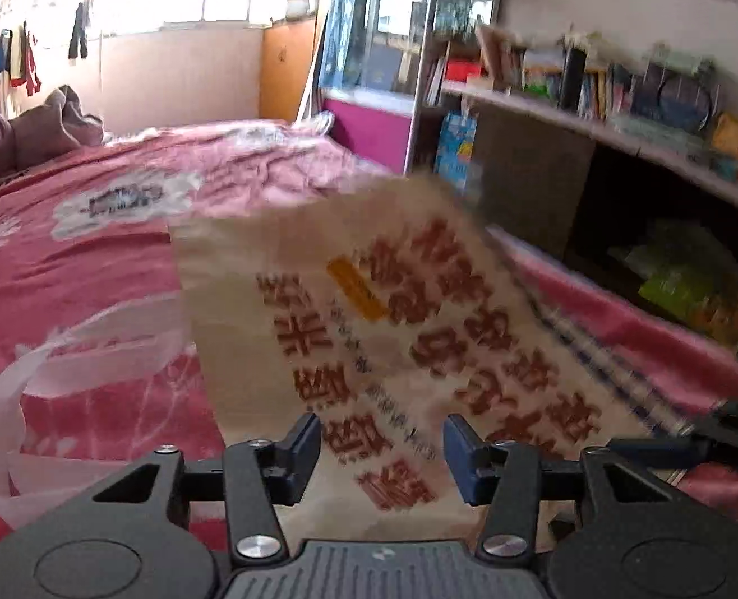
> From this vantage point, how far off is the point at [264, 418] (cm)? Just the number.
19.8
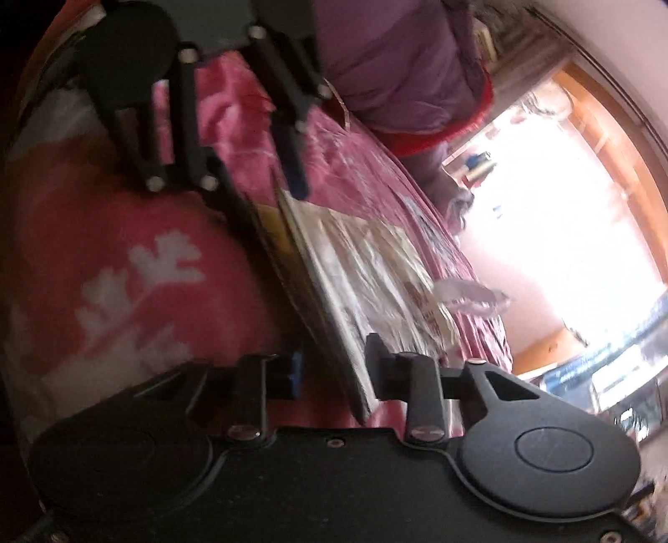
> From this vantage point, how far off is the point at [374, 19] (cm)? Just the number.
56.5
